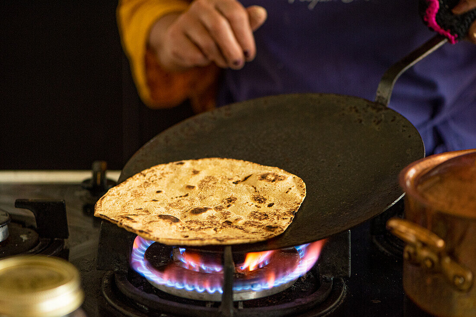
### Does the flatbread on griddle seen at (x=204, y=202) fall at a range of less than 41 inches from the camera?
yes

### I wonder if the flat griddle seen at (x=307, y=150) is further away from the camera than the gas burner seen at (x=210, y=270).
yes

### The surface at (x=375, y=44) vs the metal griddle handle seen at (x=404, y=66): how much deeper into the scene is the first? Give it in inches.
Close to 7.4 inches.

